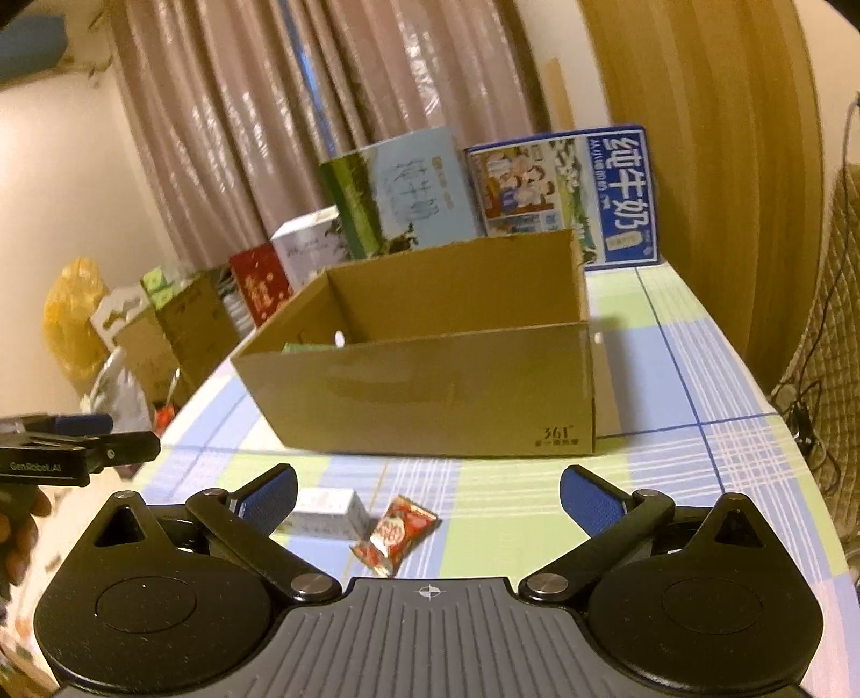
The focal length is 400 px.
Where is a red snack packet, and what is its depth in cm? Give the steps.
Position in the image: (404, 524)
Edge pixels: (378, 521), (411, 549)
Size in the image = √((411 - 378)² + (549 - 521)²) = 43 px
True size ≈ 3.3 cm
Distance = focal length × true size / size in the image = 400 × 3.3 / 43 = 30.7 cm
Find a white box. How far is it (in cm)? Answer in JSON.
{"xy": [327, 512], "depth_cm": 29.9}
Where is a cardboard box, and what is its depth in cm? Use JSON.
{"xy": [467, 352], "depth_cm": 28.5}
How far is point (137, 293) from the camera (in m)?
1.349
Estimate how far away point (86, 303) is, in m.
1.127
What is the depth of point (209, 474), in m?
0.439
